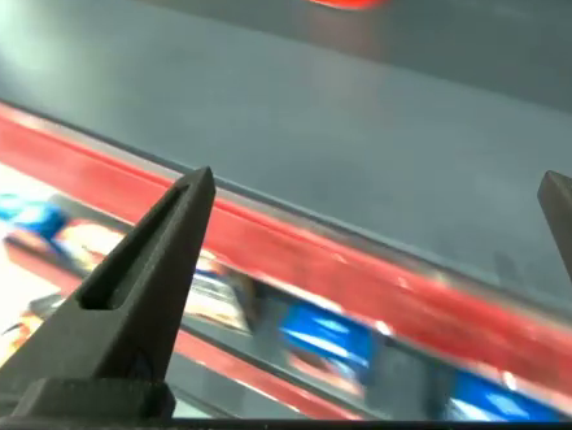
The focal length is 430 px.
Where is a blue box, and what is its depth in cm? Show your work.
Pixel: (330, 343)
Edge pixels: (283, 326), (369, 365)
Apparent size = sqrt((369 - 283)^2 + (365 - 326)^2) = 94 px
Physical size: about 10.0 cm
Depth = focal length * physical size / apparent size = 430 * 10.0 / 94 = 45.7 cm
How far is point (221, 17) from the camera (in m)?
0.330
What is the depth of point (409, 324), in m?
0.222
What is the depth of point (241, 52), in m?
0.306
